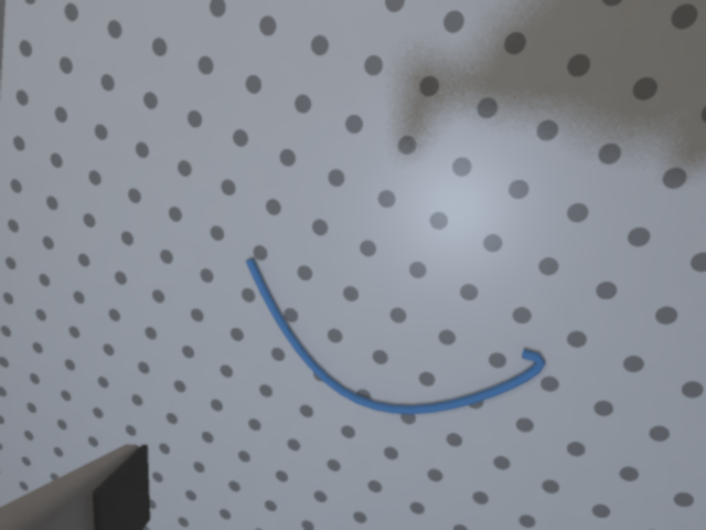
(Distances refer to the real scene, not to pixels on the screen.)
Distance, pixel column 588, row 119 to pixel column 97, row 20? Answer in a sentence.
Taking depth into account, pixel column 588, row 119 and pixel column 97, row 20 are 298 millimeters apart.
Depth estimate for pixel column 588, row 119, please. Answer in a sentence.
Pixel column 588, row 119 appears at a camera distance of 251 millimeters.
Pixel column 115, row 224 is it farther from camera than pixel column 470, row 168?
Yes
